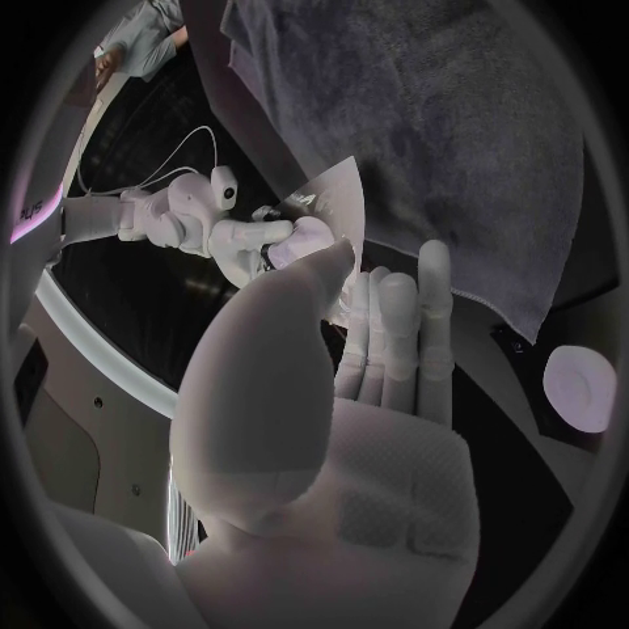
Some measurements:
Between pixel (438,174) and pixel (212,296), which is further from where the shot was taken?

Pixel (212,296).

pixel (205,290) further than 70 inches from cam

Nope.

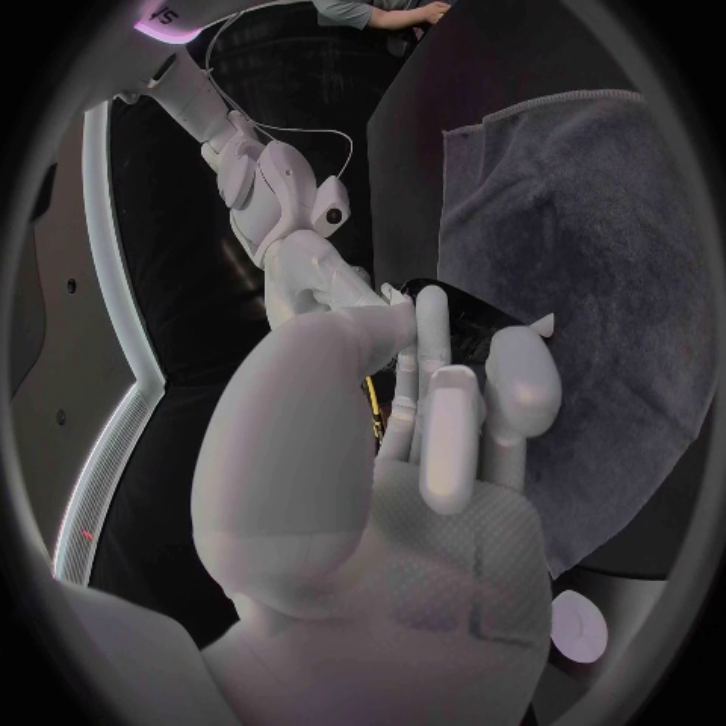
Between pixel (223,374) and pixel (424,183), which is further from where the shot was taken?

Pixel (223,374).

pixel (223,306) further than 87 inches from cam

Nope.

